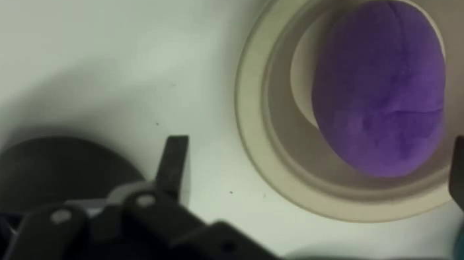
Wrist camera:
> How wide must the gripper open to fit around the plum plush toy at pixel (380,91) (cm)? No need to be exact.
About 6 centimeters.
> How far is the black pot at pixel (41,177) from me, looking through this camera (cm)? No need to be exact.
I'd say 24 centimeters.
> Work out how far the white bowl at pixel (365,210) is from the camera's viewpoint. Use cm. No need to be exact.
The camera is 28 centimeters from the white bowl at pixel (365,210).
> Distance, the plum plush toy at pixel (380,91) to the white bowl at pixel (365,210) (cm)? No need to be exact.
Roughly 9 centimeters in a straight line.
